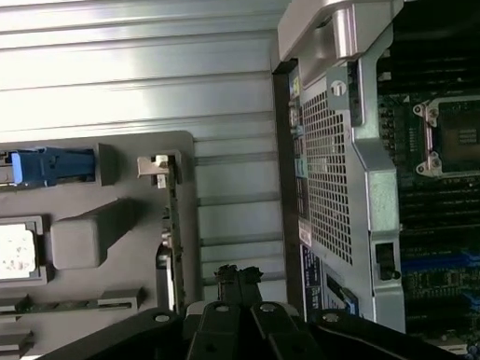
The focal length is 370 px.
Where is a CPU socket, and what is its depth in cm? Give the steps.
Position in the image: (469, 129)
Endpoints: (462, 96), (466, 175)
Span in the image = √((466 - 462)² + (175 - 96)²) = 79 px
Physical span ≈ 7.5 cm
Distance from the camera = focal length × physical span / span in the image = 370 × 7.5 / 79 = 35.1 cm
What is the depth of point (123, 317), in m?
0.356
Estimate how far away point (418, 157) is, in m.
0.344
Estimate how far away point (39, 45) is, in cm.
35.4
